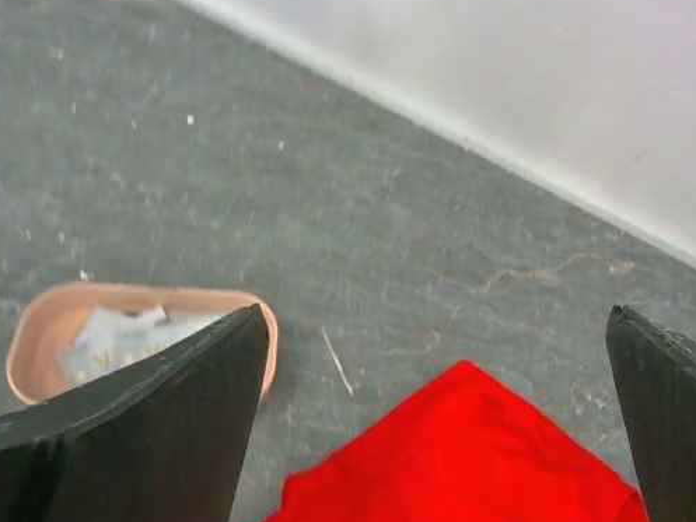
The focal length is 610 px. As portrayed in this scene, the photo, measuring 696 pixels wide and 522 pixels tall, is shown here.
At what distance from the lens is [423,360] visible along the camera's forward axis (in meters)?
0.57

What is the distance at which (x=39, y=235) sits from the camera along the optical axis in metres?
0.58

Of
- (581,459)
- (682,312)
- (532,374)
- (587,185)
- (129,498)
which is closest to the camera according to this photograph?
(129,498)

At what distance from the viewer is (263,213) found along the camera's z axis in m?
0.63

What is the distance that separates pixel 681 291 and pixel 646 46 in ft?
0.93

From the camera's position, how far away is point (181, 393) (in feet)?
0.35

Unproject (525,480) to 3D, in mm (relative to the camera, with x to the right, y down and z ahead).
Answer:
(153, 189, 506)

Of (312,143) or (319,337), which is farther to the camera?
(312,143)

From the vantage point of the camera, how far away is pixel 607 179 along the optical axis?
680 millimetres

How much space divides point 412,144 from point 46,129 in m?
0.37

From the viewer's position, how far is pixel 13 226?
0.59m

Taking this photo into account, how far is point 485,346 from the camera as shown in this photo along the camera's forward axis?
22.94 inches

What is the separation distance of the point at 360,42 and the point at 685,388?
0.68 metres

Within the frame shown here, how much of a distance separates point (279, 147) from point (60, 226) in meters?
0.22

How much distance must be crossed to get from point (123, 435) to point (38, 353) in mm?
474

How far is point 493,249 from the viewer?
0.64 m

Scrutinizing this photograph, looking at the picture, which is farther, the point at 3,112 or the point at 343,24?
the point at 343,24

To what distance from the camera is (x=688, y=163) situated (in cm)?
60.8

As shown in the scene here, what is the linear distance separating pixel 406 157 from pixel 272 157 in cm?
15.0

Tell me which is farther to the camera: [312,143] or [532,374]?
[312,143]

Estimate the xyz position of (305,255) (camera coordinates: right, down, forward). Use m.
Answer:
(-0.039, -0.006, 0.609)

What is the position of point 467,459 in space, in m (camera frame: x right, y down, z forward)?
(0.103, 0.171, 0.513)

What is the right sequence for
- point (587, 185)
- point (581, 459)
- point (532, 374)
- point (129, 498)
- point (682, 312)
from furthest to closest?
point (587, 185) → point (682, 312) → point (532, 374) → point (581, 459) → point (129, 498)
